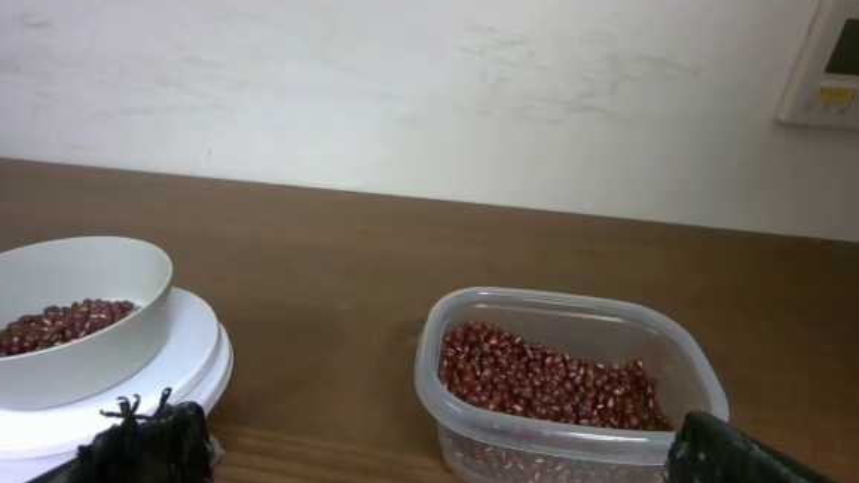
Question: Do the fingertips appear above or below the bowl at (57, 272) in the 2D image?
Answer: below

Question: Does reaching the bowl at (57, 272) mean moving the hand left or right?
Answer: left

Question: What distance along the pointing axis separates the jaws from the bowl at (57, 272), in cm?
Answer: 20.1 centimetres

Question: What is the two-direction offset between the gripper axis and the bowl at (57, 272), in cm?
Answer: 25.3 centimetres to the left, then 6.7 centimetres down

